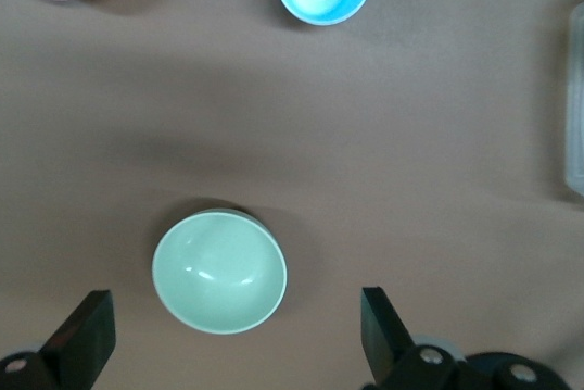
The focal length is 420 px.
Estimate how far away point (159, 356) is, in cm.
50.3
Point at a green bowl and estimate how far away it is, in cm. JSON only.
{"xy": [218, 263], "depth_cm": 46.1}
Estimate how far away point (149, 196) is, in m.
0.458
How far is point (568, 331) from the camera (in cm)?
46.6
